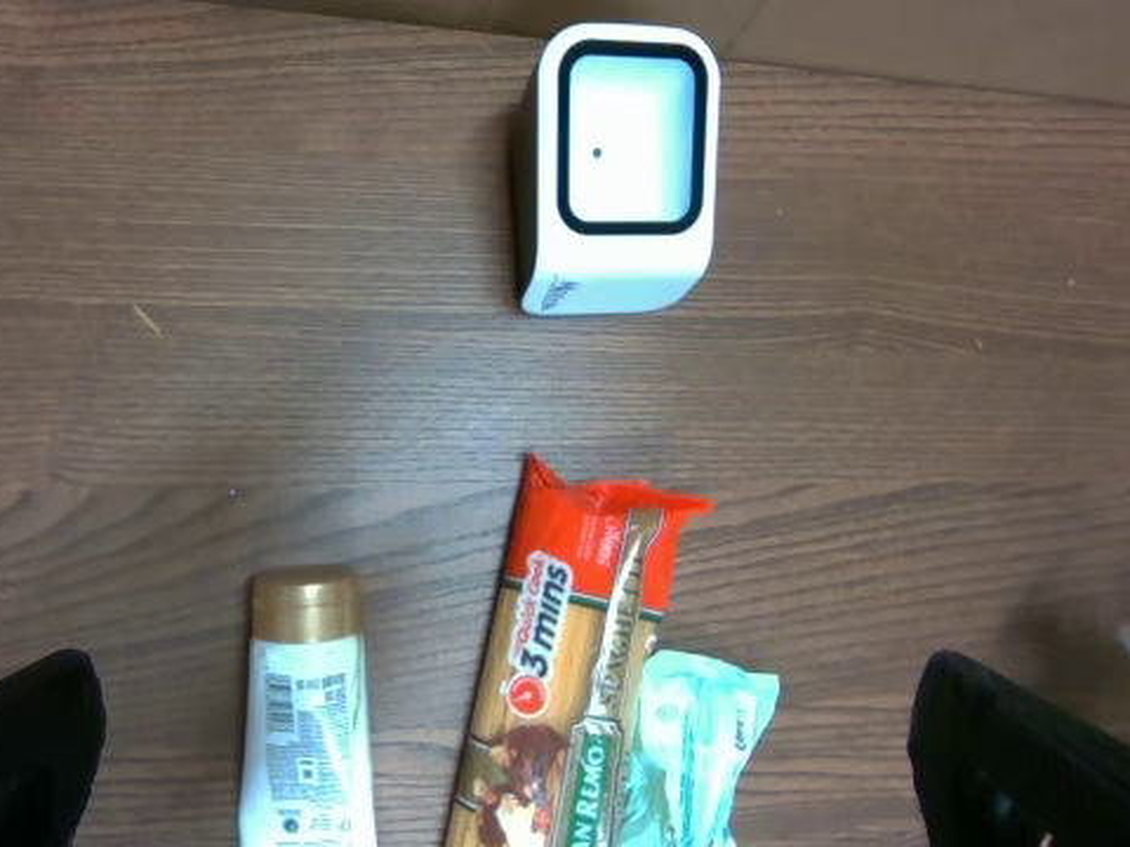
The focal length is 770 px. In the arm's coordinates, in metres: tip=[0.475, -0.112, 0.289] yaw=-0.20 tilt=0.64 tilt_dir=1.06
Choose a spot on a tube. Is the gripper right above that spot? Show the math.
Tube: at (307, 761)
Where the gripper would land: (361, 578)
Offset right in the picture ≈ -0.022 m
Offset up in the picture ≈ -0.077 m
Picture right, in the arm's axes = (cos(yaw), sin(yaw)) = (cos(-0.20), sin(-0.20)) = (0.980, -0.199)
Picture up, in the arm's axes = (-sin(yaw), cos(yaw)) = (0.199, 0.980)
Move = offset right × picture right + offset up × picture up = -0.022 × (0.980, -0.199) + (-0.077) × (0.199, 0.980) = (-0.037, -0.071) m
Target = tip + move = (0.475, -0.112) + (-0.037, -0.071) = (0.438, -0.183) m
Length of the move = √((-0.037)² + (-0.071)²) = 0.080 m
Lined up (within 0.02 m)? 0.080 ≥ 0.02, so no
